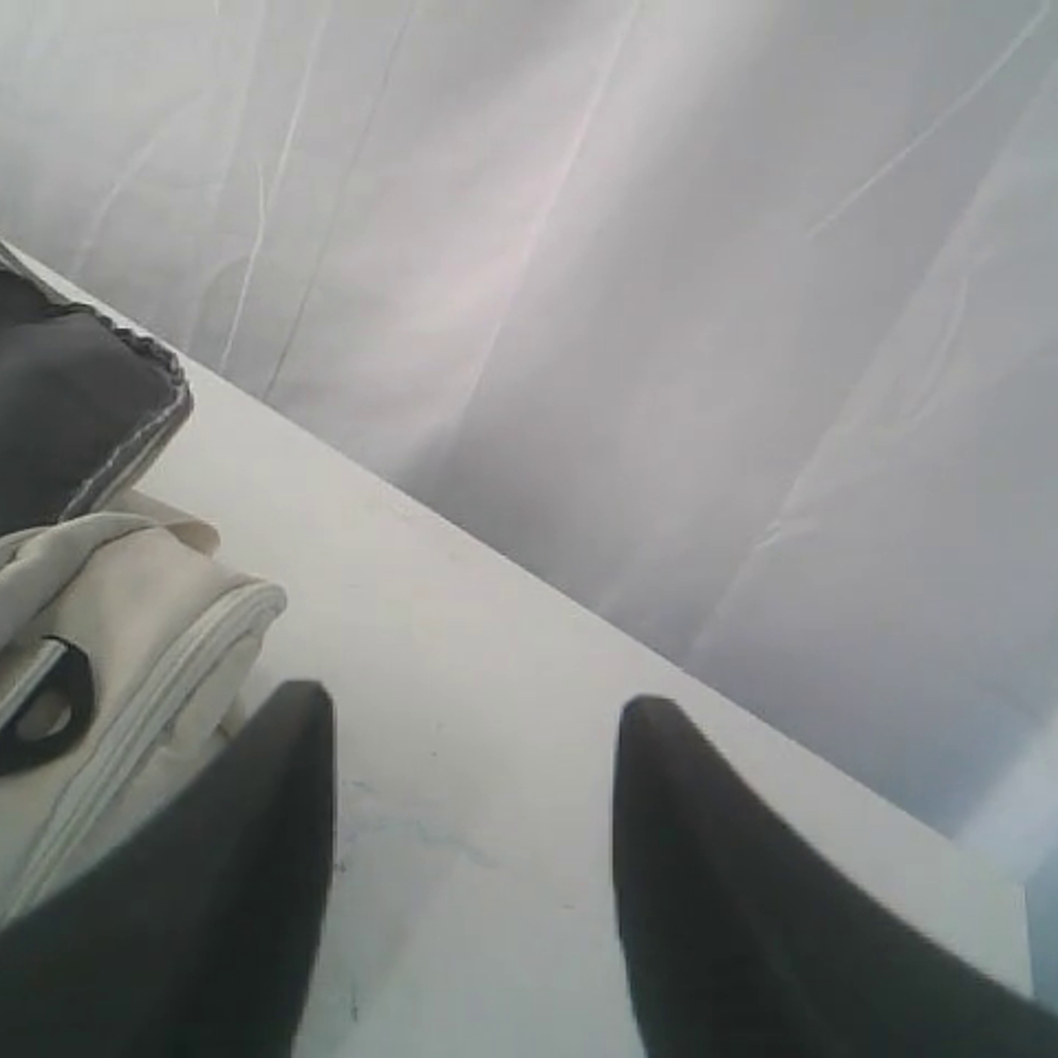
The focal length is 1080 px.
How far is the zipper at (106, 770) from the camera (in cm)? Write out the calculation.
Actual size ≈ 12.9 cm
Edge pixels: (18, 879), (259, 584)
Apparent size = √((259 − 18)² + (879 − 584)²) = 381 px
Depth = focal length × actual size / apparent size = 1080 × 12.9 / 381 = 36.6 cm
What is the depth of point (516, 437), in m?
0.836
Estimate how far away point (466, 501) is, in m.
0.877
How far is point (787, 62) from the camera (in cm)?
67.4
